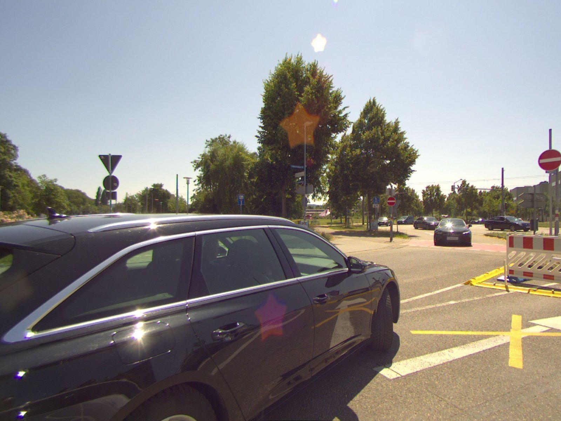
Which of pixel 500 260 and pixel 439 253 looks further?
pixel 439 253

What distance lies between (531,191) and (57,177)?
47.8 meters

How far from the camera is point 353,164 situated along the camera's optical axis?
98.2ft

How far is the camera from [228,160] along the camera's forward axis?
41450mm

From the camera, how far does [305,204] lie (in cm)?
2124

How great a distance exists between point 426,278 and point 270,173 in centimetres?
1661

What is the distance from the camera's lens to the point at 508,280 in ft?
23.2

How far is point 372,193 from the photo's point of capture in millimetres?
35955

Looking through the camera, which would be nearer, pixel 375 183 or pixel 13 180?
pixel 375 183

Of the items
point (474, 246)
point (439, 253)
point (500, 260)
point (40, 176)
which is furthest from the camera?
point (40, 176)

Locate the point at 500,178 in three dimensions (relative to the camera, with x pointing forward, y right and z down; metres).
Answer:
(53.13, 35.06, -4.96)

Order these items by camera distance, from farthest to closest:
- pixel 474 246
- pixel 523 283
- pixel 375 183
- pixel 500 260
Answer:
pixel 375 183 → pixel 474 246 → pixel 500 260 → pixel 523 283

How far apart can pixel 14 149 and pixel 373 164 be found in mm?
70934

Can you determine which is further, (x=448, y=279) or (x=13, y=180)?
(x=13, y=180)

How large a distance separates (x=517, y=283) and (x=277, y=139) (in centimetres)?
1678

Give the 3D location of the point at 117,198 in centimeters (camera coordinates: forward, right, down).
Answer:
(1383, -630, -47)

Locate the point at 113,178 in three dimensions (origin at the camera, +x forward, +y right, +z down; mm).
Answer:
(13847, -6488, -1184)

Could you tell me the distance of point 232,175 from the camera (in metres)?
42.6

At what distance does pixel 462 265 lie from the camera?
994 centimetres

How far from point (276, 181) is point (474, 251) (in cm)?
1332

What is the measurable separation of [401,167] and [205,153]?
83.0ft

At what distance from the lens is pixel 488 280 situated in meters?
7.33

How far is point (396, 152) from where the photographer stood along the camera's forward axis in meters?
30.7
